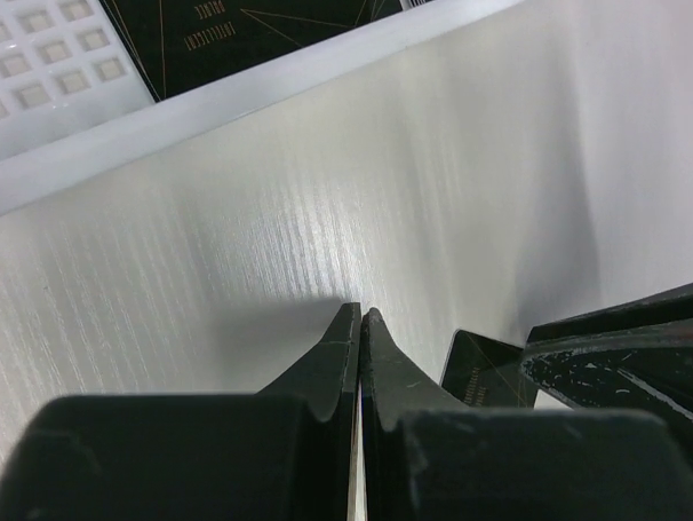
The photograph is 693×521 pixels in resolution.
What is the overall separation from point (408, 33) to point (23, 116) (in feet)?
0.31

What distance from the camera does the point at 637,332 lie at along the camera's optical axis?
14.4 centimetres

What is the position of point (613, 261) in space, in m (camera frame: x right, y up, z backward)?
(0.128, -0.001, -0.209)

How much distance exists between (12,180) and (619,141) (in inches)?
9.09

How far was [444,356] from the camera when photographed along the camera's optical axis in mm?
169

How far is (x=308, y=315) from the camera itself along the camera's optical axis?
0.14 meters

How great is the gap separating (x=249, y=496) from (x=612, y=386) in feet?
0.53

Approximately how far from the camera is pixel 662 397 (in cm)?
14.2

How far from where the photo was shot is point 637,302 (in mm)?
163

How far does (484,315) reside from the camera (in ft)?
0.58

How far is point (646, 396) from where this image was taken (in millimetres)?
146

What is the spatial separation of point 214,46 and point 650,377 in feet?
0.56

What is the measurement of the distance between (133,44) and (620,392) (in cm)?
18.5

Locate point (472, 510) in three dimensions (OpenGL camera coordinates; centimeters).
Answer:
(0.8, -1.6, -2.9)

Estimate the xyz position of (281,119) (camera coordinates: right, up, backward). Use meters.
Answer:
(-0.020, 0.043, -0.137)

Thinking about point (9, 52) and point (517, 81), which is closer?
point (9, 52)

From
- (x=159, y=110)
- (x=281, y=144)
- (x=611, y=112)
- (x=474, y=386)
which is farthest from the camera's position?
(x=611, y=112)

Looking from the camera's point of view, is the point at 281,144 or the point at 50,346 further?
the point at 281,144

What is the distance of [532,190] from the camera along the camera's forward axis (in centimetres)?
18.4

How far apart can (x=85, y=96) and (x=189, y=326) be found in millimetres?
66

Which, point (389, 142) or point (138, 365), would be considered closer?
point (138, 365)

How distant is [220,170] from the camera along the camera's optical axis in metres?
0.13

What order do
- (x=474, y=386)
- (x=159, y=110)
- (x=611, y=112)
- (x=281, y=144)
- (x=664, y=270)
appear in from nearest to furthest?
1. (x=159, y=110)
2. (x=281, y=144)
3. (x=474, y=386)
4. (x=611, y=112)
5. (x=664, y=270)
